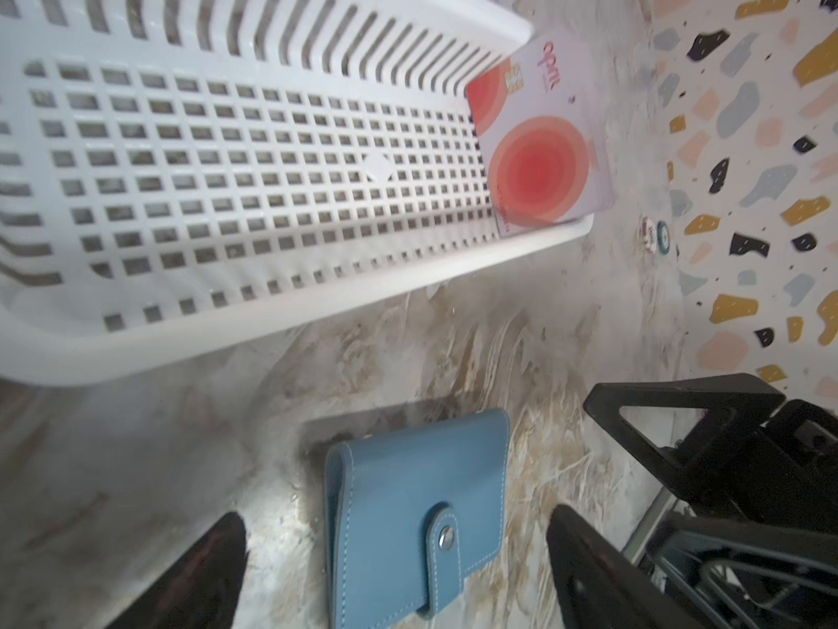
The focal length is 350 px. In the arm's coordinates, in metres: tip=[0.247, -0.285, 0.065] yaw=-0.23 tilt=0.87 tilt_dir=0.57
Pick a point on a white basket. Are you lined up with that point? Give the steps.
White basket: pixel (214, 323)
Where the gripper would land if it went straight down: (301, 485)
Gap right in the picture ≈ -0.043 m
Gap up in the picture ≈ 0.052 m
Picture right, in the arm's axes = (cos(yaw), sin(yaw)) = (cos(-0.23), sin(-0.23)) = (0.974, -0.228)
Picture up, in the arm's axes = (-sin(yaw), cos(yaw)) = (0.228, 0.974)
Move = gap right × picture right + gap up × picture up = -0.043 × (0.974, -0.228) + 0.052 × (0.228, 0.974) = (-0.030, 0.060) m
New position = tip + move = (0.247, -0.285) + (-0.030, 0.060) = (0.217, -0.225) m
Length of the move = √((-0.030)² + 0.060²) = 0.067 m
Lined up (within 0.02 m)? 0.067 ≥ 0.02, so no
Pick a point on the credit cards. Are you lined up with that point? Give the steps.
Credit cards: pixel (541, 157)
Where the gripper would land if it went straight down: (301, 485)
Gap right in the picture ≈ 0.117 m
Gap up in the picture ≈ 0.150 m
Picture right, in the arm's axes = (cos(yaw), sin(yaw)) = (cos(-0.23), sin(-0.23)) = (0.974, -0.228)
Picture up, in the arm's axes = (-sin(yaw), cos(yaw)) = (0.228, 0.974)
Move = gap right × picture right + gap up × picture up = 0.117 × (0.974, -0.228) + 0.150 × (0.228, 0.974) = (0.148, 0.119) m
New position = tip + move = (0.247, -0.285) + (0.148, 0.119) = (0.395, -0.166) m
Length of the move = √(0.148² + 0.119²) = 0.190 m
Lined up (within 0.02 m)? 0.190 ≥ 0.02, so no
